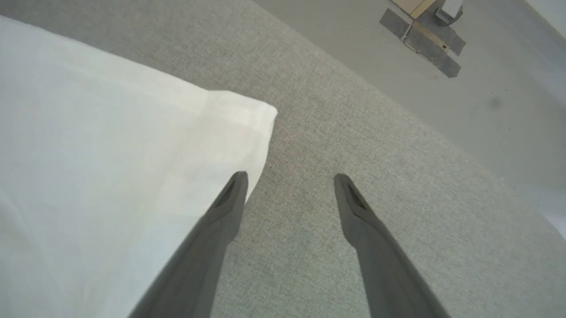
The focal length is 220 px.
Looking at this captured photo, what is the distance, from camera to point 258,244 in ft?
0.444

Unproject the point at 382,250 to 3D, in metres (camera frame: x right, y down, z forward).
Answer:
(0.033, 0.030, 0.071)

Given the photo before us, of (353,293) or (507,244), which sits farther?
(507,244)

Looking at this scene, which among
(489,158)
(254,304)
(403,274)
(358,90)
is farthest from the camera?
(489,158)

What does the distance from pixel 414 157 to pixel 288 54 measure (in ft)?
0.391

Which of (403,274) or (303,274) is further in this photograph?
(303,274)

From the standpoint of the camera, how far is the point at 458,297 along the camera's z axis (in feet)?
0.508

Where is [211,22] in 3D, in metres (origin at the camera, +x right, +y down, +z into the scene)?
(-0.047, -0.092, 0.146)

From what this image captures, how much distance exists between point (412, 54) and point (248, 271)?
66.8 cm

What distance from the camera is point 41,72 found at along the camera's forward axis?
123 mm

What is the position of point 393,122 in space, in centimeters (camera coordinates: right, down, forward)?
(8.5, -2.7, 16.3)

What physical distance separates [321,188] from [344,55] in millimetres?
516

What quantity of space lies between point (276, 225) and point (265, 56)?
11.3 cm

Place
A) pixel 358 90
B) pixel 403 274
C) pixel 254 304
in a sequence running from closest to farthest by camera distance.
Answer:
pixel 403 274, pixel 254 304, pixel 358 90

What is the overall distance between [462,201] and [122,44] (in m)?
0.265

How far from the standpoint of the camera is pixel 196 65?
139mm

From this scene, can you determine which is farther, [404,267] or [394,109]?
[394,109]

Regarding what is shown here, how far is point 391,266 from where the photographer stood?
2.59 inches

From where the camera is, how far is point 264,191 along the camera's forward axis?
0.139m

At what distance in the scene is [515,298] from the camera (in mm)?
165

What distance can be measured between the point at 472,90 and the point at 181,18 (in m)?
0.757

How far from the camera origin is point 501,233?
0.168 m

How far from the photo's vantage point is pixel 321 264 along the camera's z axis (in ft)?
0.459
